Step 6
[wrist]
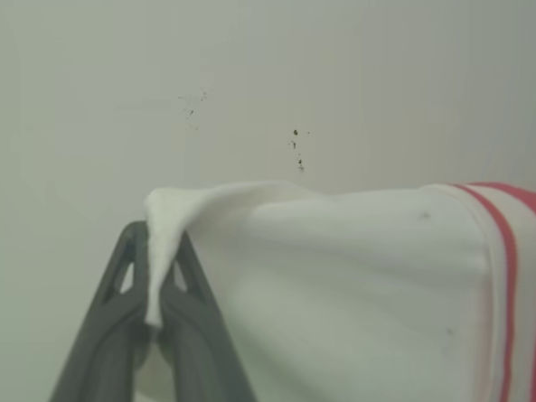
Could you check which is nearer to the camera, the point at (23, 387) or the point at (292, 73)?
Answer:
The point at (23, 387).
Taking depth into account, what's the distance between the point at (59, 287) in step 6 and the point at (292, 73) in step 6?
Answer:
Approximately 31.8 cm.
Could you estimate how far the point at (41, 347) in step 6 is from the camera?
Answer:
Approximately 32.4 cm.
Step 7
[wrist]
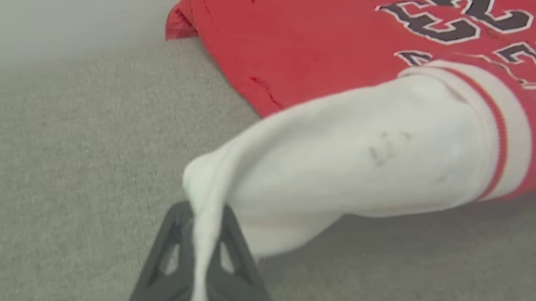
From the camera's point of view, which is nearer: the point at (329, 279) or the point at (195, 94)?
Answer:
The point at (329, 279).
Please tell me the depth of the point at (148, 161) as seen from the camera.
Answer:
Approximately 22.1 cm.
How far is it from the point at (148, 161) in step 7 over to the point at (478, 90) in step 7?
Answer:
Approximately 14.7 cm.
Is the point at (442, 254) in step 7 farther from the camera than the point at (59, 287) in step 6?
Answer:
No.
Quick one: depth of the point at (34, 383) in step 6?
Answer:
Approximately 32.1 cm.
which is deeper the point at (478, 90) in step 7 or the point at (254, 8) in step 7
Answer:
The point at (254, 8) in step 7.
